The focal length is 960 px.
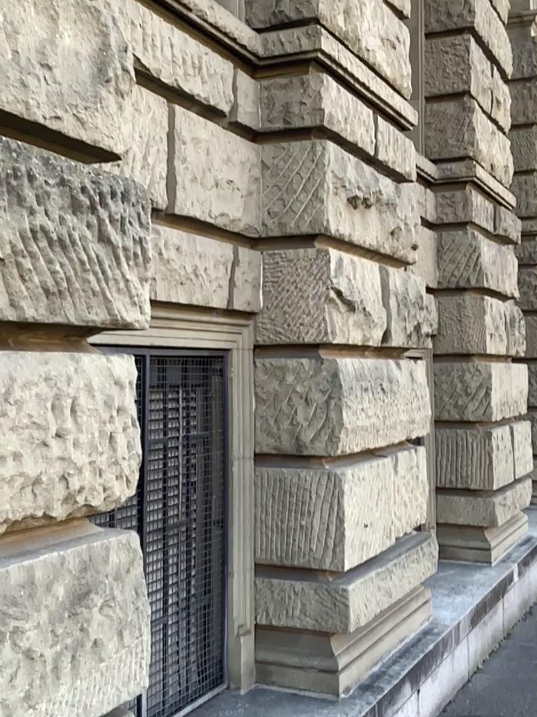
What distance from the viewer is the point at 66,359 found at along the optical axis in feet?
8.22

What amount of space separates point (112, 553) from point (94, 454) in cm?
27

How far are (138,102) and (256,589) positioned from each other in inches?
88.1

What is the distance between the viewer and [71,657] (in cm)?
245

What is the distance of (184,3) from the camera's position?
12.9 feet

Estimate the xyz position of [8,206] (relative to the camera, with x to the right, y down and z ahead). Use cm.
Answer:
(-61, -36, 224)

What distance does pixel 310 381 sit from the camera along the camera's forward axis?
4430 mm

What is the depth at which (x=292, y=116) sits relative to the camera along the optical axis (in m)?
4.48

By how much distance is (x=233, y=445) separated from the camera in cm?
441

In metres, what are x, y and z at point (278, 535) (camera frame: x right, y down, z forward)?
(0.05, 0.80, 4.44)

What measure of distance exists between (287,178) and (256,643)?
214 centimetres

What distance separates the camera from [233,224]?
424 centimetres

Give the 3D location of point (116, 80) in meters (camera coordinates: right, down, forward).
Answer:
(-0.46, -0.83, 2.83)

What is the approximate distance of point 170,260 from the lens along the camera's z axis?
3791 millimetres

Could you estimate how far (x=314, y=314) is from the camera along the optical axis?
4.56 metres
